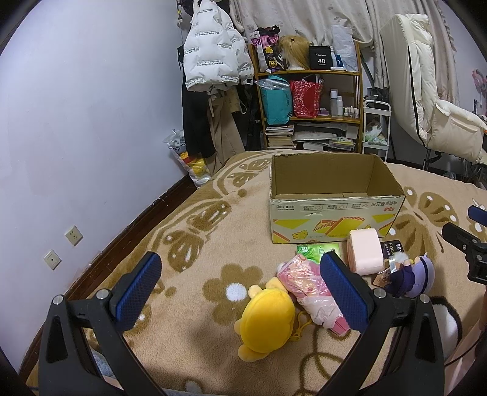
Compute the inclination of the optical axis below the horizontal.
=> 34°
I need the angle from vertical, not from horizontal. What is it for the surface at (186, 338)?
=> 90°
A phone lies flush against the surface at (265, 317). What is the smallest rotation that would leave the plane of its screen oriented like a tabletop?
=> 36°
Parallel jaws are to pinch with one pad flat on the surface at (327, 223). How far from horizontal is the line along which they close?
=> 7°
